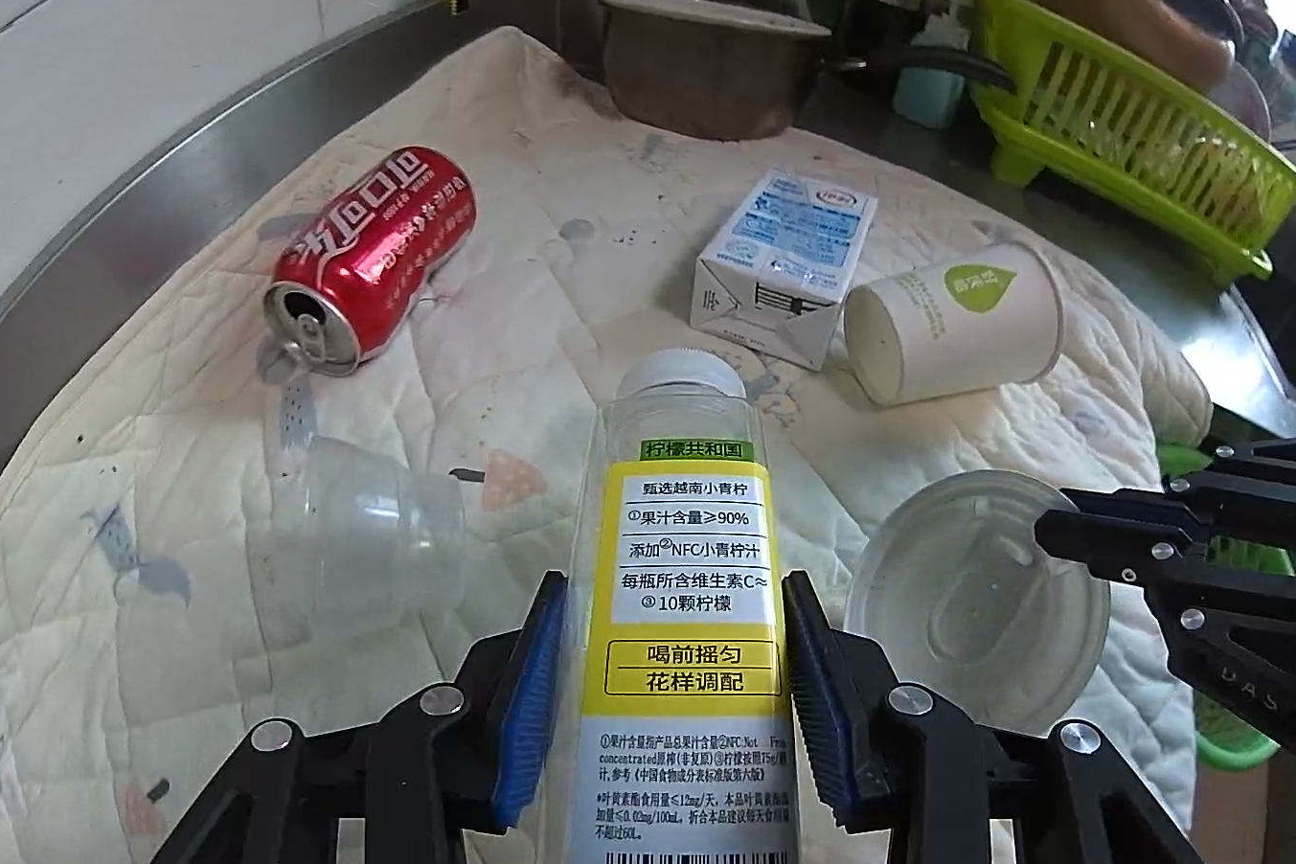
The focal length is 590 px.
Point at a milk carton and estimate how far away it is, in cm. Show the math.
Pixel: (783, 264)
Edge pixels: (709, 241), (850, 285)
Apparent size = sqrt((850 - 709)**2 + (285 - 241)**2) = 148 px
True size ~ 6.4 cm
Depth = focal length * true size / apparent size = 590 * 6.4 / 148 = 25.5 cm
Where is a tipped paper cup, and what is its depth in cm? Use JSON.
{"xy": [955, 331], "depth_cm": 21.4}
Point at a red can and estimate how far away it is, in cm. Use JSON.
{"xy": [375, 260], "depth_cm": 21.3}
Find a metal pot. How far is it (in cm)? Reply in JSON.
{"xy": [711, 68], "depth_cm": 35.9}
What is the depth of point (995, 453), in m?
0.243
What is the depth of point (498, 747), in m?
0.070
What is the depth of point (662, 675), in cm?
9.5
